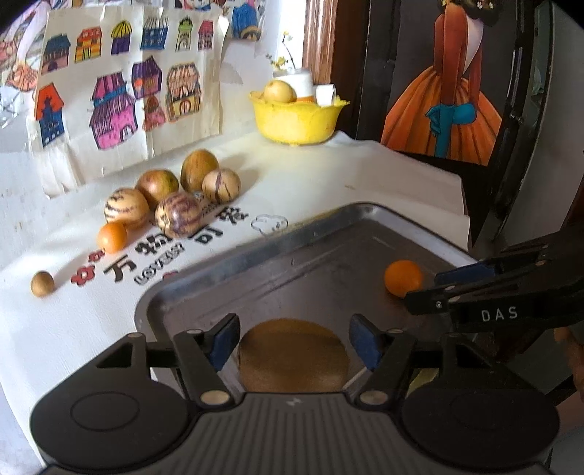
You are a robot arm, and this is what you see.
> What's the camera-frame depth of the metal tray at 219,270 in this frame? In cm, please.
It's roughly 23 cm from the lens.
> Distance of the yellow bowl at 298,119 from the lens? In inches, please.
That's 18 in.
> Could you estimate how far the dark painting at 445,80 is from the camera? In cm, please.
71 cm from the camera.
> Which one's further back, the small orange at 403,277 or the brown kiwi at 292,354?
The small orange is deeper.
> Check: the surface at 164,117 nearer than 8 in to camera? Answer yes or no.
No
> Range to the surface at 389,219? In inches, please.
It's 13 in away.
